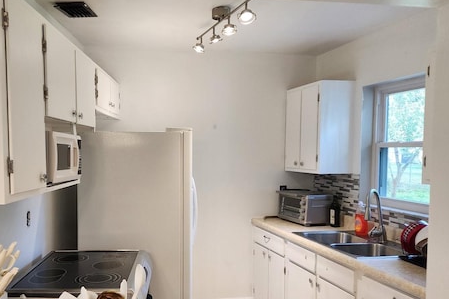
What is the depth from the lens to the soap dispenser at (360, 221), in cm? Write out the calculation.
Opposite edges: (360, 201), (360, 237)
Real size across the line of sight ≈ 28.4 cm
Size in pixels = 237 − 201 = 36 px
Focal length ≈ 390 px
Depth = focal length × real size / size in pixels = 390 × 28.4 / 36 = 307.7 cm
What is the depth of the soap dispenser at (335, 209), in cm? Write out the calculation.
Opposite edges: (336, 196), (335, 227)
Real size across the line of sight ≈ 28.0 cm
Size in pixels = √((336 − 335)² + (227 − 196)²) = 31 px
Depth = focal length × real size / size in pixels = 390 × 28.0 / 31 = 352.3 cm
